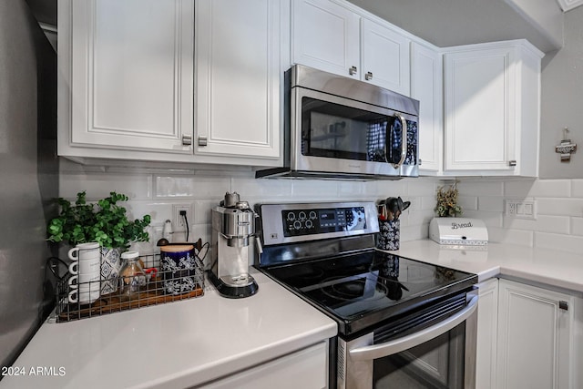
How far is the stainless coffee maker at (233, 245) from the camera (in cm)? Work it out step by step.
Edge pixels: (231, 192), (234, 298)
True size ≈ 39.9 cm
Apparent size = √((234 − 231)² + (298 − 192)²) = 106 px
Focal length ≈ 270 px
Distance from the camera = focal length × true size / apparent size = 270 × 39.9 / 106 = 101.6 cm
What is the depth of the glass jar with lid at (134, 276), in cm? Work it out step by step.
Edge pixels: (129, 251), (131, 297)
True size ≈ 16.2 cm
Apparent size = √((131 − 129)² + (297 − 251)²) = 46 px
Distance from the camera = focal length × true size / apparent size = 270 × 16.2 / 46 = 95.1 cm
